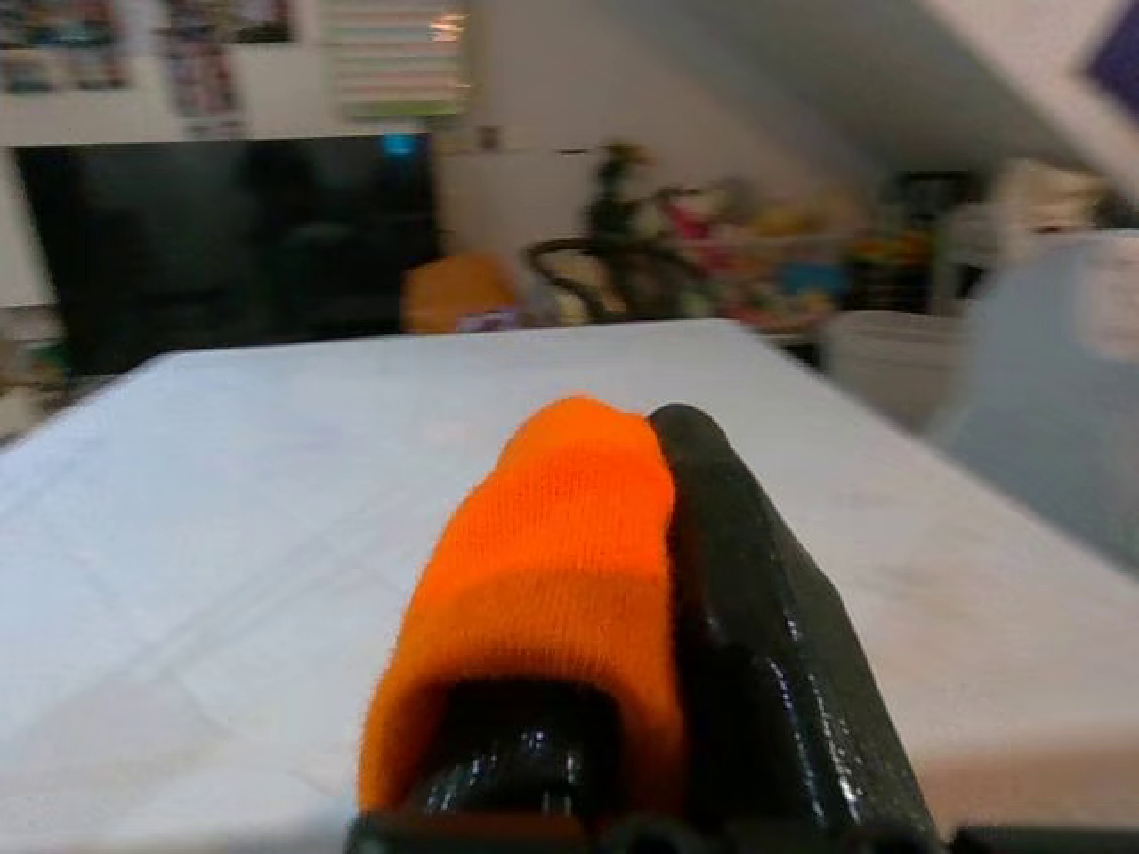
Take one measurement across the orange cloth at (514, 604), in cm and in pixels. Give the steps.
Actual size: about 2.3 cm
Opposite edges: (410, 604), (670, 604)
Size in the image = 670 - 410 = 260 px
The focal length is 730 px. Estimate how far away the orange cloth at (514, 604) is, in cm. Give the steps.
Distance = focal length * actual size / size in the image = 730 * 2.3 / 260 = 6.5 cm
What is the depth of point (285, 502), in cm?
47.7
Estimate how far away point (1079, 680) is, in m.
0.30
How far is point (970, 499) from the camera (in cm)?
45.7
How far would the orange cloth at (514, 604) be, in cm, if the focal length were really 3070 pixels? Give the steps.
Distance = focal length * actual size / size in the image = 3070 * 2.3 / 260 = 27.2 cm
